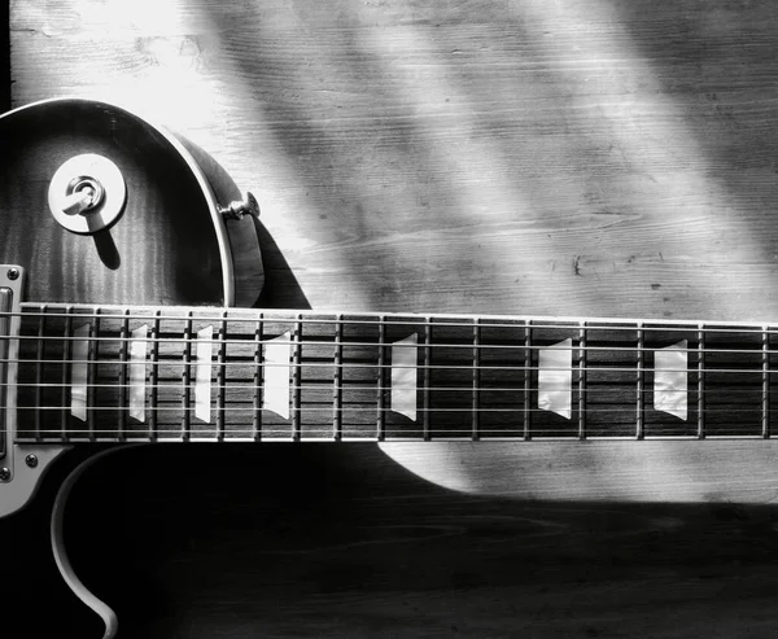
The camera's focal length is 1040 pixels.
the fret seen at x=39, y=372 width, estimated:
0.3 centimetres
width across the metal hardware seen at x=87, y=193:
3.4 centimetres
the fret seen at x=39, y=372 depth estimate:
42.4 centimetres
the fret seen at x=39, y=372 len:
5.5 centimetres
